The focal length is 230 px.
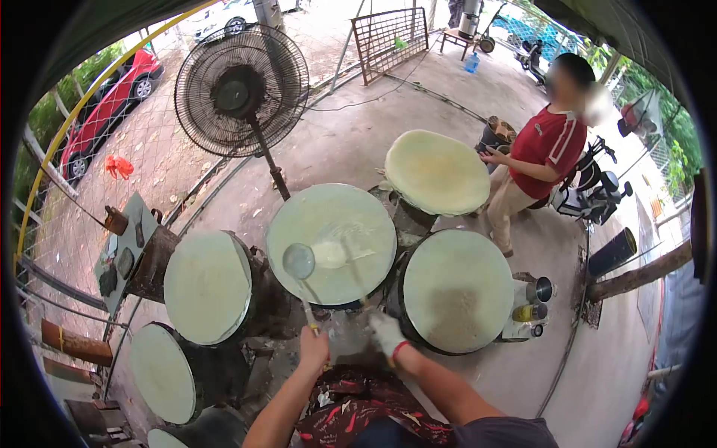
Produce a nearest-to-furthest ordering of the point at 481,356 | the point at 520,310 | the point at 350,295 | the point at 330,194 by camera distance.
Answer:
the point at 350,295 → the point at 330,194 → the point at 520,310 → the point at 481,356

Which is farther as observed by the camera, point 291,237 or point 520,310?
point 520,310

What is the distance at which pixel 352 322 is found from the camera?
1.299 m

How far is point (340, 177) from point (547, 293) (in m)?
1.681

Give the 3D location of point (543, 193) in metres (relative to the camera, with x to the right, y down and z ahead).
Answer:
(0.979, -0.183, 0.924)

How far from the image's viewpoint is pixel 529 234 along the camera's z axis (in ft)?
5.559

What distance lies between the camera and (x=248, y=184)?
175.1 cm

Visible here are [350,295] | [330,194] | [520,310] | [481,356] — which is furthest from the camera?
[481,356]

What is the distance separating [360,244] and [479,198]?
1.433ft

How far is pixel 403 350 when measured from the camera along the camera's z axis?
0.474 m

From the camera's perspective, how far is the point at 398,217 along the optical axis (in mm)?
1020

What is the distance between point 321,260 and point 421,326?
0.342 meters

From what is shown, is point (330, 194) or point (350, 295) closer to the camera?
point (350, 295)

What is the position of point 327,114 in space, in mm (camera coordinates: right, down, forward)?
(-332, -1126, 2064)

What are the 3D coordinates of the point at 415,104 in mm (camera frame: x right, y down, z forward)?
(625, -1393, 2271)

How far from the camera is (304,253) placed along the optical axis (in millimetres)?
633

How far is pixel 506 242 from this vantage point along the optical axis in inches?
51.25

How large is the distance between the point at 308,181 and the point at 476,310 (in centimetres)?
155.0

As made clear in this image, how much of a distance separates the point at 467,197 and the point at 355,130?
61.76 inches

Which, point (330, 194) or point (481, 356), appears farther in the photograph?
point (481, 356)

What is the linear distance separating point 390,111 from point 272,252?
80.84 inches

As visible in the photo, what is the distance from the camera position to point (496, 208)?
3.764ft

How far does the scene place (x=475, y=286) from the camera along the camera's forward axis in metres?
0.617
